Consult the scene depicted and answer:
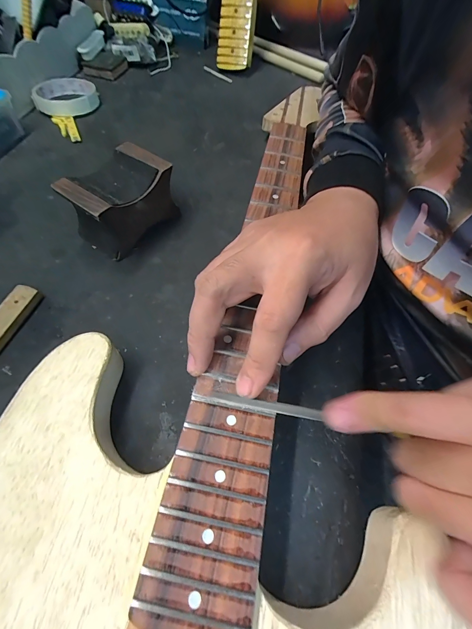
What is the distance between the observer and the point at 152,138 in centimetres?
40.3

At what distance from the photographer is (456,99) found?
17.1 cm

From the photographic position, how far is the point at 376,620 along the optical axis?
13.8cm

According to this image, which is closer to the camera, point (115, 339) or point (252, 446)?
point (252, 446)

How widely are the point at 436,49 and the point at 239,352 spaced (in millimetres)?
219

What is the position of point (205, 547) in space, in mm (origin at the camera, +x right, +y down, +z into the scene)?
(-15, 117, 143)

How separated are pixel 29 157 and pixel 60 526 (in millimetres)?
415

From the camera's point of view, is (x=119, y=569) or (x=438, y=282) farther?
(x=438, y=282)

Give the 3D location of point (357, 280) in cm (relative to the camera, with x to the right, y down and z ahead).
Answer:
(8.1, -2.3, 19.0)

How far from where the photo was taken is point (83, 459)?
0.17 m

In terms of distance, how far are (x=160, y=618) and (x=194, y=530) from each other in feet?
0.11

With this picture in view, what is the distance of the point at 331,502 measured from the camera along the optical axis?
193mm

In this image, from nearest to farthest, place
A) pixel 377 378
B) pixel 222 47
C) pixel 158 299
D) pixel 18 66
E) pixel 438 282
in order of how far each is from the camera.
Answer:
pixel 438 282 → pixel 158 299 → pixel 377 378 → pixel 18 66 → pixel 222 47

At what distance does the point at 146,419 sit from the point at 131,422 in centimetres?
1.0

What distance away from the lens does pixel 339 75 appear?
0.30 m

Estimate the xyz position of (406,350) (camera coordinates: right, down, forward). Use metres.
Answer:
(0.172, 0.037, 0.288)

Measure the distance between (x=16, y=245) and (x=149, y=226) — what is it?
13.4cm

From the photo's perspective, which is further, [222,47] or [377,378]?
[222,47]

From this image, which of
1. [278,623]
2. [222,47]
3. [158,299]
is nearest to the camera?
[278,623]

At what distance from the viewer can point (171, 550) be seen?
0.14 metres

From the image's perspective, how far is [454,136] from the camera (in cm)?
17.8

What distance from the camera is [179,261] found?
0.962 ft

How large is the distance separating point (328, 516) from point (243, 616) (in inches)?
3.19
